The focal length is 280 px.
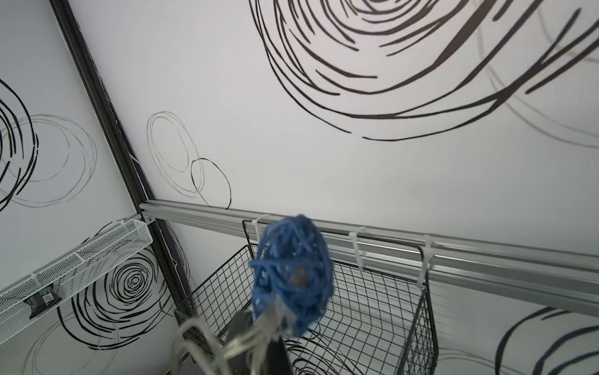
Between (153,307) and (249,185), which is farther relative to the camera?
(153,307)

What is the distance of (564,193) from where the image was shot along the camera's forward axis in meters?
0.261

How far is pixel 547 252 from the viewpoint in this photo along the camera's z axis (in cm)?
28.0

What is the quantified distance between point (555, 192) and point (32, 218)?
830mm

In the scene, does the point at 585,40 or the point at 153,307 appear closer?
the point at 585,40

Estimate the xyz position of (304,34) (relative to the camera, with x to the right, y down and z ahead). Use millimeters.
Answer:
(4, -160, 305)

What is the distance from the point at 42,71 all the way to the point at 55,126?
0.117 m

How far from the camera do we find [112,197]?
2.174 feet

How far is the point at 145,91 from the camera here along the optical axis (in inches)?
20.75

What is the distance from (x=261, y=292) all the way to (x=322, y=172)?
305mm

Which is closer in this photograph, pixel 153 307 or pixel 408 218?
pixel 408 218

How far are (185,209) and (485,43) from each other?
54.7 cm

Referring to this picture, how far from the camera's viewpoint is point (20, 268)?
0.519 m

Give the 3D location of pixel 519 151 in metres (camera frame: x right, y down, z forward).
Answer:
(0.176, -0.029, 0.261)

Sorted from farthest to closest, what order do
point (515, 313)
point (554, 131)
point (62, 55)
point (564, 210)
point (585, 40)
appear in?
point (62, 55)
point (515, 313)
point (564, 210)
point (554, 131)
point (585, 40)

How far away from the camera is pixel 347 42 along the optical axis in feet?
0.943

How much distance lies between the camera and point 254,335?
3.12 inches

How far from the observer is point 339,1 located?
27.3 centimetres

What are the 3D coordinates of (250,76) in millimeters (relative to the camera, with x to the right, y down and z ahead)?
(-68, -142, 369)

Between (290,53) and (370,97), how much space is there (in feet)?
0.348

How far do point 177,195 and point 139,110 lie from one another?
8.04 inches

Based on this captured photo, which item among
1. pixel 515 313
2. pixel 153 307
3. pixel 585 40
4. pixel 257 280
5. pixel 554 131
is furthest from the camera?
pixel 153 307

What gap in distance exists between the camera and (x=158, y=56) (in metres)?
0.455
